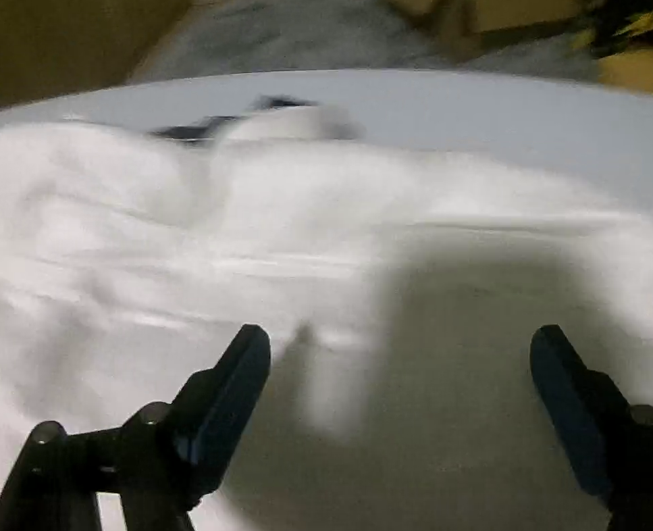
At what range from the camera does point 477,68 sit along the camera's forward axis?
0.91m

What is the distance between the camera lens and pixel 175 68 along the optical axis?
1.05 meters

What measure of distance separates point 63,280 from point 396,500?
23.2cm

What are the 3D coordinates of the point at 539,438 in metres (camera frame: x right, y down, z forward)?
(0.092, 0.081, 0.158)

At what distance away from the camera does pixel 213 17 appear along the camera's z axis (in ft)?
3.97

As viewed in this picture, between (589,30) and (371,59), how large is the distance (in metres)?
0.70

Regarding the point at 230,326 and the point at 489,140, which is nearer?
the point at 230,326

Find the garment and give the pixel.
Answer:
(166, 214)

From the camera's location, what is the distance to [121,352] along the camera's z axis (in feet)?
0.69

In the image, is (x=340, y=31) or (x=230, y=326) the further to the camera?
(x=340, y=31)

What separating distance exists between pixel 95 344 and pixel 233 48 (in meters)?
1.09

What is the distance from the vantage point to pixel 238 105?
0.950 ft

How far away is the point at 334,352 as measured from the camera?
0.20m

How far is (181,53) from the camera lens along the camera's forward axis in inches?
43.08

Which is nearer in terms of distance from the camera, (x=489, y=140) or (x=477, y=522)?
(x=477, y=522)

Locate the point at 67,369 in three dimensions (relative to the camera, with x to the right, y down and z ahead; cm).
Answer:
(-16.0, 6.6, 21.1)

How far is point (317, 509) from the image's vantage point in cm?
16.3

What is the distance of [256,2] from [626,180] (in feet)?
4.57
